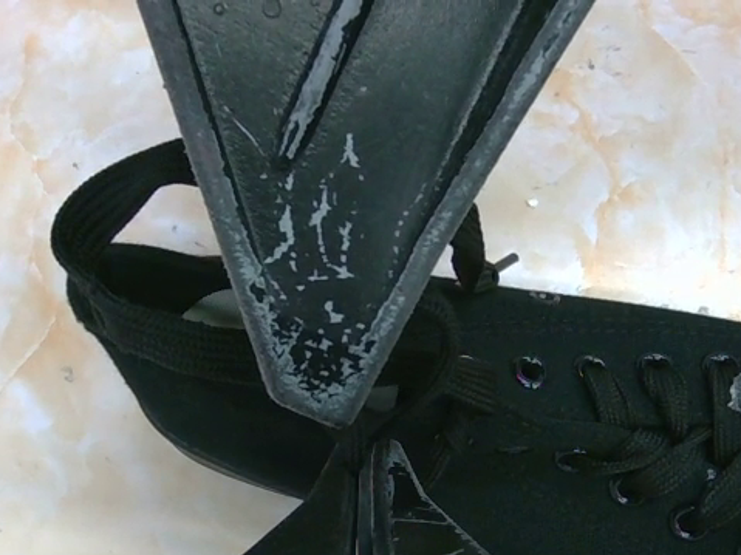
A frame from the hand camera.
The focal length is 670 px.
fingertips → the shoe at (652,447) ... 2.7 inches
